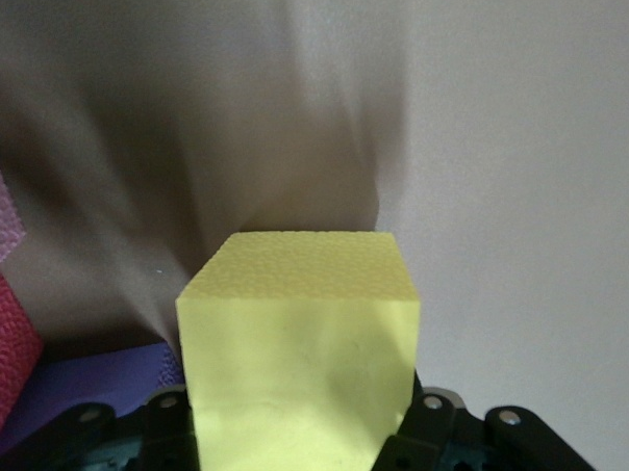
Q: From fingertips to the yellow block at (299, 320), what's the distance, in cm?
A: 7.4
